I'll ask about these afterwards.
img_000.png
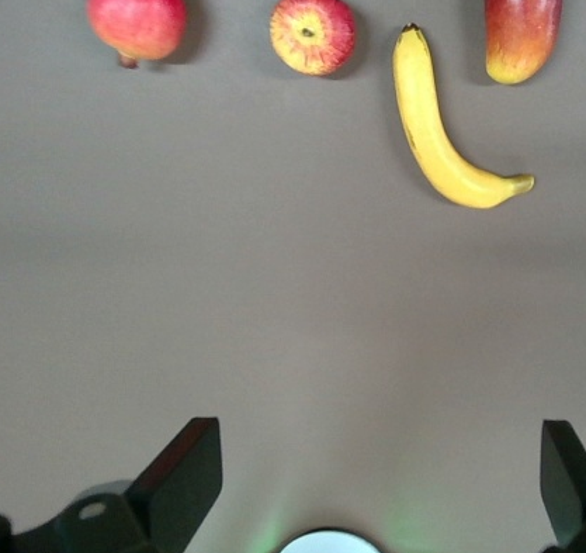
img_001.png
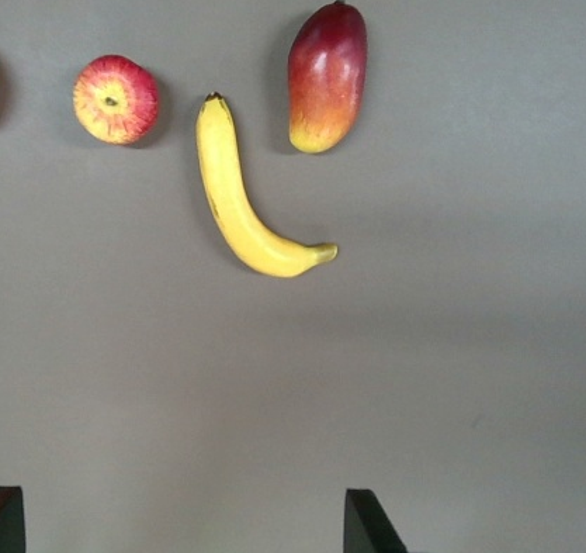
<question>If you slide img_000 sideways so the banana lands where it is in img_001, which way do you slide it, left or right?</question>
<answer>Left</answer>
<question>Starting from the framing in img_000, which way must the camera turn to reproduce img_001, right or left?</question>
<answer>Right</answer>
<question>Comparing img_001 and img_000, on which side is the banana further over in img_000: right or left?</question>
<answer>Right</answer>
